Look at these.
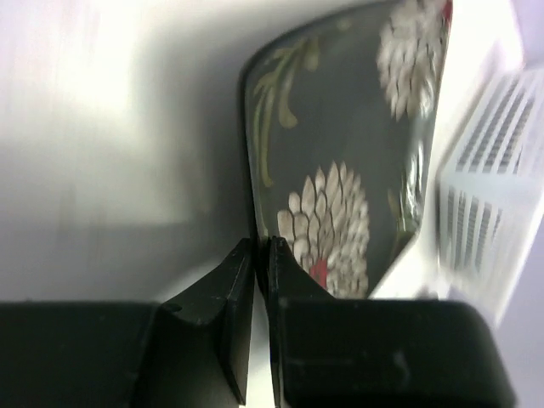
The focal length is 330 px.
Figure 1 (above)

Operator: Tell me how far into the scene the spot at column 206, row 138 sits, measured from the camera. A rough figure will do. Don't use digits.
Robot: thirteen centimetres
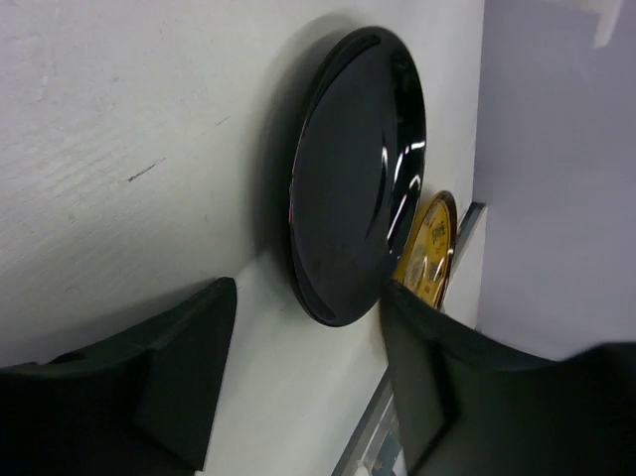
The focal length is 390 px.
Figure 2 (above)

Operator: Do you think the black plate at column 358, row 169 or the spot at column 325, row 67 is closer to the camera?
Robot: the spot at column 325, row 67
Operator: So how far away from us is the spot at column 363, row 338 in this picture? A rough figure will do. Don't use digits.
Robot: twenty-seven centimetres
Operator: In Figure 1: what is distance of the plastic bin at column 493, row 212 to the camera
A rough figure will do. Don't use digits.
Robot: thirty-five centimetres
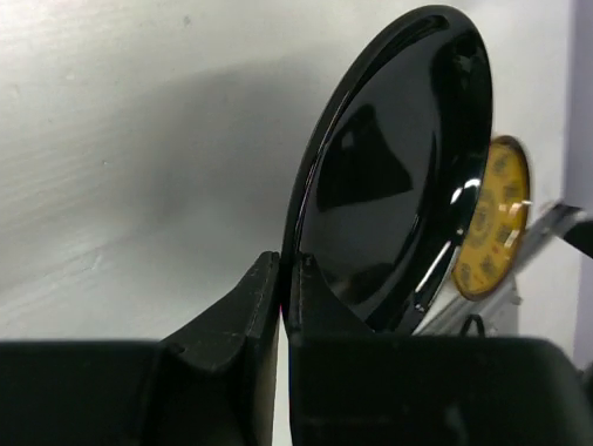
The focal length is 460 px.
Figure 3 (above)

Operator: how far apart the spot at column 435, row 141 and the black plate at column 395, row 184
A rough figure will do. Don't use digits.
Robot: three centimetres
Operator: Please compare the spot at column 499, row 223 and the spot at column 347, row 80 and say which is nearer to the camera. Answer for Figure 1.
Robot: the spot at column 347, row 80
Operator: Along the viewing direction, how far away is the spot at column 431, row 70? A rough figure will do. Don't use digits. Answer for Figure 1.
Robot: twenty-five centimetres
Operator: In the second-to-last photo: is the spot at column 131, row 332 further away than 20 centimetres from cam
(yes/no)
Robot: no
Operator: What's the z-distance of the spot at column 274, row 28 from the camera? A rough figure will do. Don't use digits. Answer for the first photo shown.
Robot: fourteen centimetres
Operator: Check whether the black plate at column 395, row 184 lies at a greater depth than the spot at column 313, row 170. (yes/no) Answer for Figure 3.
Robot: yes
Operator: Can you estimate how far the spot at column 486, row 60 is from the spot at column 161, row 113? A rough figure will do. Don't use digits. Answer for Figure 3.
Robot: fourteen centimetres
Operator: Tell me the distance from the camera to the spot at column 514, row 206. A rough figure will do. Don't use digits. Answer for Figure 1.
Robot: thirty-three centimetres
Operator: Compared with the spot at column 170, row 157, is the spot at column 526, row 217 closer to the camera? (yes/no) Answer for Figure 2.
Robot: no
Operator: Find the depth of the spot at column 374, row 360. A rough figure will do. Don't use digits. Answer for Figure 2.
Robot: thirty centimetres
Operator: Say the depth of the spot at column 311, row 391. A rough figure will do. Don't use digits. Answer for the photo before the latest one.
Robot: twenty-two centimetres
